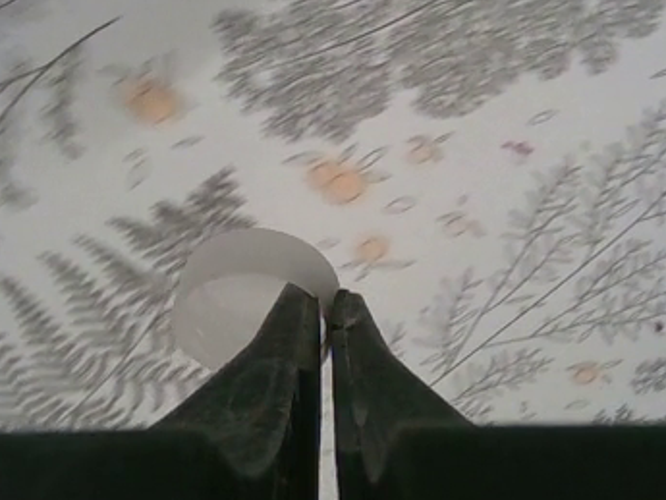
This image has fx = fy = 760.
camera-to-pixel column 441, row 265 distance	0.24 metres
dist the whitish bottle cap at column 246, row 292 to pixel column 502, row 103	0.11 metres
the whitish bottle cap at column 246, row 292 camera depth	0.14 metres
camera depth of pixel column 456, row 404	0.28 metres
